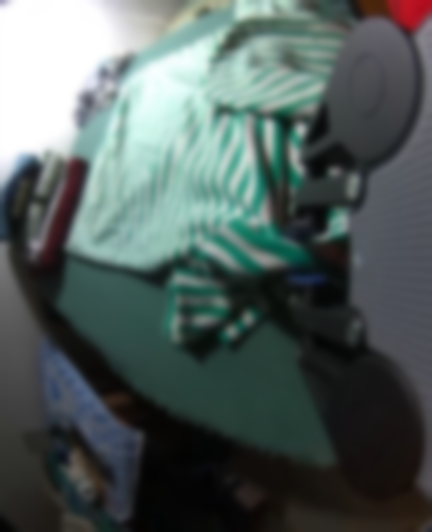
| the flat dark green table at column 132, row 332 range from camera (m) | 0.30 |
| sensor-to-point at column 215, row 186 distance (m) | 0.24 |
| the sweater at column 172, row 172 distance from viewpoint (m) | 0.30 |
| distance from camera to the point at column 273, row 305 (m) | 0.20 |
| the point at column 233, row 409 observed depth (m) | 0.21 |
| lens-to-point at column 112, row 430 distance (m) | 0.32 |
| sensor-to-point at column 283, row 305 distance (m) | 0.20 |
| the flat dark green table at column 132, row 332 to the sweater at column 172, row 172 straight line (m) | 0.21 |
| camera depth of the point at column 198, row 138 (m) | 0.28 |
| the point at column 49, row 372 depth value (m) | 0.49 |
